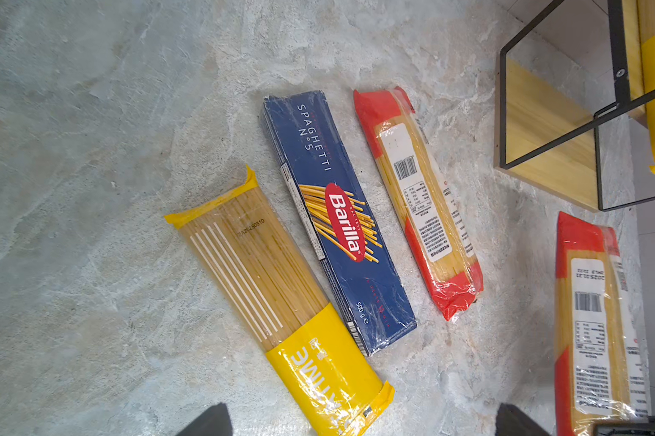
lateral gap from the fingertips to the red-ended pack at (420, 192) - Right 70 mm
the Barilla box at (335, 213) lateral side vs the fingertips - Left
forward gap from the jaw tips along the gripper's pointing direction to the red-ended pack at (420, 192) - 298 mm
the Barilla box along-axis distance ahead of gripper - 222 mm
